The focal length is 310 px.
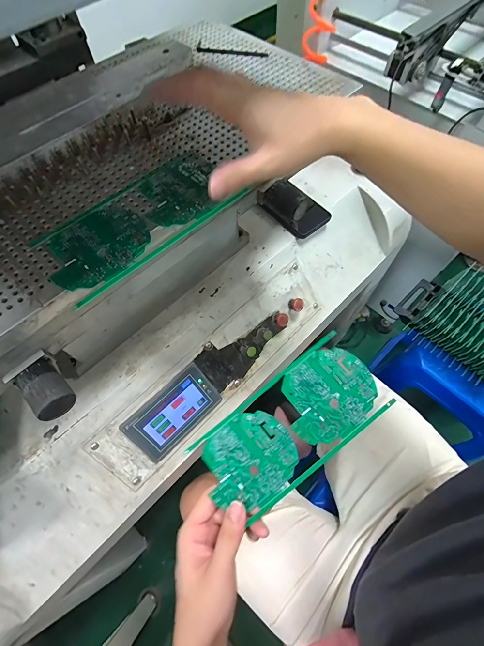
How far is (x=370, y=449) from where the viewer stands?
0.576m

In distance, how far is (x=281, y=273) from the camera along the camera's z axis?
53.7cm

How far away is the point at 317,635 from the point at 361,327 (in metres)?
0.997

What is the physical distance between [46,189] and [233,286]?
0.895 feet

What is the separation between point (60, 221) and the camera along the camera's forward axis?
1.025 ft

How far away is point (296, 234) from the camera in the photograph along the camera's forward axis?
532mm

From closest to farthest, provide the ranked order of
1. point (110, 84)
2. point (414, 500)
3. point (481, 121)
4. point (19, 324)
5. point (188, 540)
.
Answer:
point (19, 324) → point (188, 540) → point (110, 84) → point (414, 500) → point (481, 121)

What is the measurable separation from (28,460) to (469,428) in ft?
3.008

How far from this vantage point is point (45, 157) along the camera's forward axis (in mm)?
340

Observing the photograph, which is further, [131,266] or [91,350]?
[91,350]

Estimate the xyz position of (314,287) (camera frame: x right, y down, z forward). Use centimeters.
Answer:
(13.6, -6.6, 57.9)

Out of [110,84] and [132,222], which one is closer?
[132,222]

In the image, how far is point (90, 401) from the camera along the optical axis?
0.422 metres

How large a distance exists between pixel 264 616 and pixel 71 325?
585mm

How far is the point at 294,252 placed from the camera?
1.785ft

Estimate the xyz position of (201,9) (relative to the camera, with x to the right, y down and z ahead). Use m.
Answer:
(-0.211, -1.633, 1.609)

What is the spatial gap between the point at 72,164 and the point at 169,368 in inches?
11.03

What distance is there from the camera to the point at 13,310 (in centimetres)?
26.8

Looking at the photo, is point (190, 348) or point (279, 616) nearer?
point (190, 348)

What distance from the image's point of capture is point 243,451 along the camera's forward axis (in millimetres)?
316

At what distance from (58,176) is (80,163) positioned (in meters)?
0.028

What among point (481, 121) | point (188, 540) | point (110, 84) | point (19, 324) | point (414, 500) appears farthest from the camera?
point (481, 121)

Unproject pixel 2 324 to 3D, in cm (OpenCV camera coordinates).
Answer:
(-20.3, 0.1, 26.2)
